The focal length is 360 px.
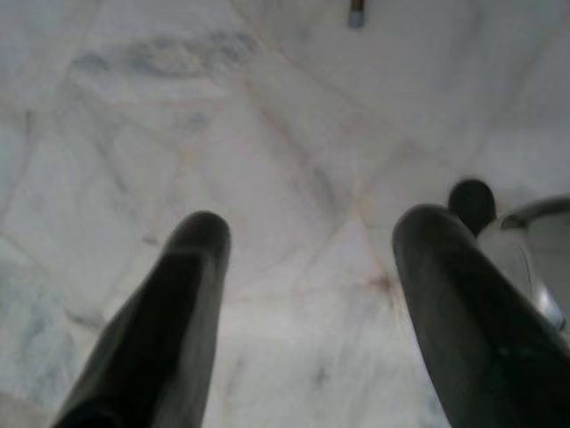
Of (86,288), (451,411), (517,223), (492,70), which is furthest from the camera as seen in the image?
(86,288)

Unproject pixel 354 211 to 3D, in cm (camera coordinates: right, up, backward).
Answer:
(10.9, 0.3, -60.4)

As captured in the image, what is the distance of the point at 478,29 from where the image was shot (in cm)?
54.4

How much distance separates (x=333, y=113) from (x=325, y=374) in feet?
1.477

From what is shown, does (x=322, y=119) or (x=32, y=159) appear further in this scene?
(x=32, y=159)

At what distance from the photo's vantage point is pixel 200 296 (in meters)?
0.070

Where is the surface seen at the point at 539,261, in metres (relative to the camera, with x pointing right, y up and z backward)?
(0.161, -0.031, -0.232)

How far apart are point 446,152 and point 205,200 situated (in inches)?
16.27

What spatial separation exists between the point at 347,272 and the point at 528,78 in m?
0.403

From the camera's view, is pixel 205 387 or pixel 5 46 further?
pixel 5 46

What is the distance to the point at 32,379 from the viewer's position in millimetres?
754

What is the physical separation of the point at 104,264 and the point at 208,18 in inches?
19.64

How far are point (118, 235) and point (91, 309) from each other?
16.6 cm

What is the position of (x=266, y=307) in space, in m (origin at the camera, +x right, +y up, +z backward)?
(-0.040, -0.167, -0.650)

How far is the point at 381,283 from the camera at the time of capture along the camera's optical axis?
605 mm

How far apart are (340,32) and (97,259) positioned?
0.612m

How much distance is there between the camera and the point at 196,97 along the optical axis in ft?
2.106

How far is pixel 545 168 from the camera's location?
542 mm

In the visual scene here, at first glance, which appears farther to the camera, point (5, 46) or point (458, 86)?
point (5, 46)

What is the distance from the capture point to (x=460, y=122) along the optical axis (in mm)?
558

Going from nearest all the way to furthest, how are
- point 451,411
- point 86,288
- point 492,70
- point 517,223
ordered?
point 451,411, point 517,223, point 492,70, point 86,288

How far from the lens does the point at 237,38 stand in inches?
24.35

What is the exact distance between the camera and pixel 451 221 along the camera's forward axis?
9.0 cm
